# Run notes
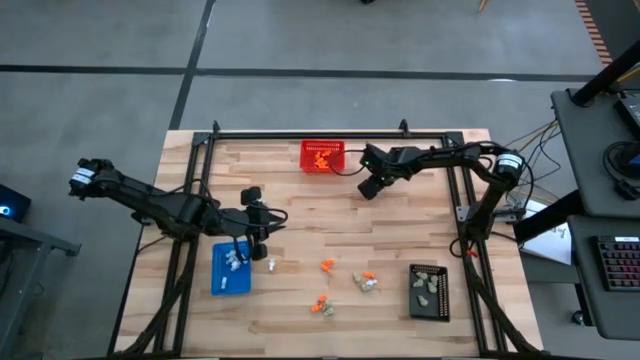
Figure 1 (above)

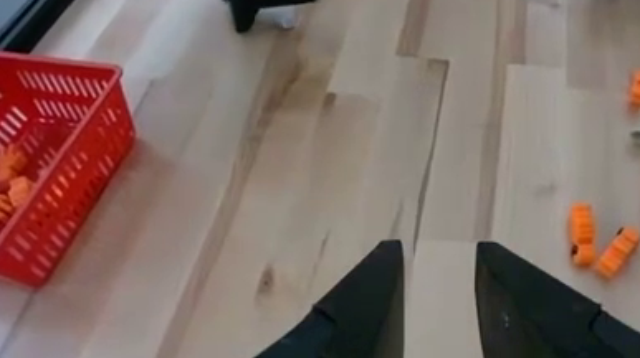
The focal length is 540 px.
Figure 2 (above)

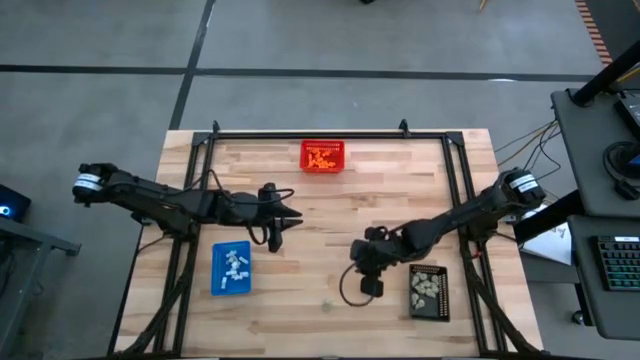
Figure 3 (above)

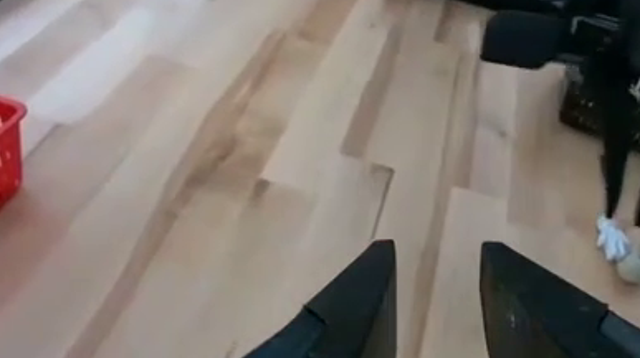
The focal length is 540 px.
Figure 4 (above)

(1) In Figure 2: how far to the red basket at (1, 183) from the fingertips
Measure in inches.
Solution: 15 inches
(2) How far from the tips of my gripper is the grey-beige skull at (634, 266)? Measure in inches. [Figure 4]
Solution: 12 inches
